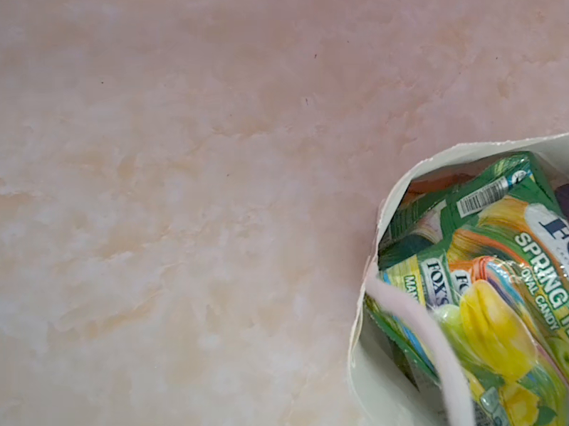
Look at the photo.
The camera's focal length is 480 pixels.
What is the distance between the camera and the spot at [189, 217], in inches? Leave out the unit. 16.7
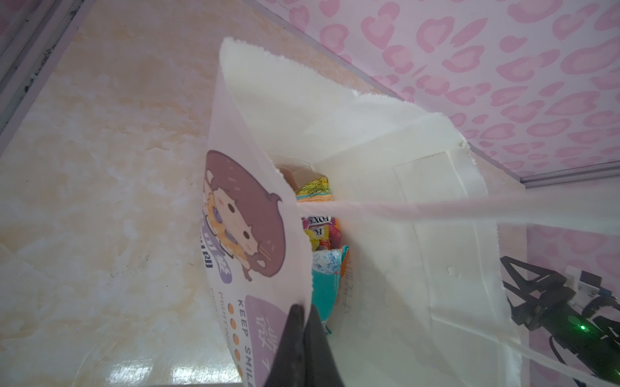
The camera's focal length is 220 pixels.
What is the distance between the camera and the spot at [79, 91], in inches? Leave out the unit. 10.9
